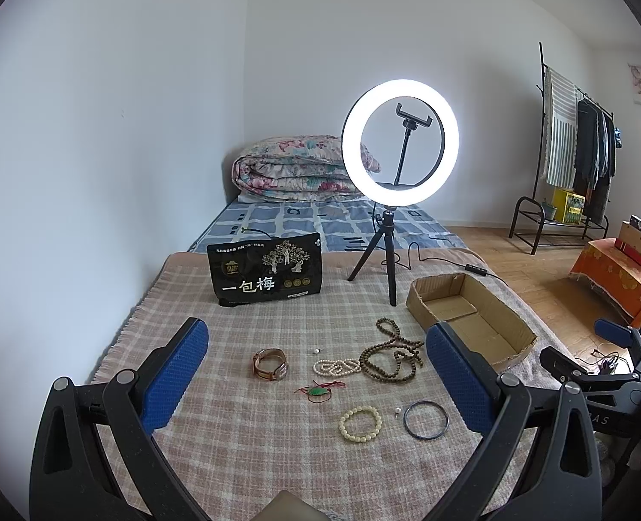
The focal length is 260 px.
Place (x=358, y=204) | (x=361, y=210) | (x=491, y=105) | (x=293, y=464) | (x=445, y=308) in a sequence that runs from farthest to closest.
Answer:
(x=491, y=105) > (x=358, y=204) > (x=361, y=210) > (x=445, y=308) > (x=293, y=464)

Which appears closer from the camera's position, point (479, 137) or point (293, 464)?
point (293, 464)

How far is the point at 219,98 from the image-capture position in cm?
101.3

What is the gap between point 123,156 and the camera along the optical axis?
16.83 inches

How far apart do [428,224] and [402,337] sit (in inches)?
30.34

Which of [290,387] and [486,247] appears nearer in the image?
[290,387]

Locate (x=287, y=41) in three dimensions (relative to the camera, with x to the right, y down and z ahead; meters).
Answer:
(-0.211, -1.426, 1.282)

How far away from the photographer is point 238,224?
102.9 cm

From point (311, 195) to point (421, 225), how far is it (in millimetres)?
564

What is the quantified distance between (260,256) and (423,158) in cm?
165.4

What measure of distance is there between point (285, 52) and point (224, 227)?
1.275 m

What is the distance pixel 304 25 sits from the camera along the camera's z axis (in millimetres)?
1227

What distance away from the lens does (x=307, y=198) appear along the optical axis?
130.9 centimetres

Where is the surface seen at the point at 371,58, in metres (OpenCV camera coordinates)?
(0.353, -1.340, 1.367)

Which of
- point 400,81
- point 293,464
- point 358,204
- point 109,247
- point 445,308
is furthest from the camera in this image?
point 358,204

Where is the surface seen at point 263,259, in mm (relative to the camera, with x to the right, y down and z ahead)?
(-116, -2, 529)

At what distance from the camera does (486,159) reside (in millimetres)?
1710

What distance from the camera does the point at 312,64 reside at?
1376 millimetres

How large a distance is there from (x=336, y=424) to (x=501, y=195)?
91.11 inches

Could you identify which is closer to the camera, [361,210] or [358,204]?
[361,210]

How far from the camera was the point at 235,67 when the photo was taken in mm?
1170

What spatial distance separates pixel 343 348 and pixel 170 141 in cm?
72.9

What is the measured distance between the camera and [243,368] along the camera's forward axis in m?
0.397
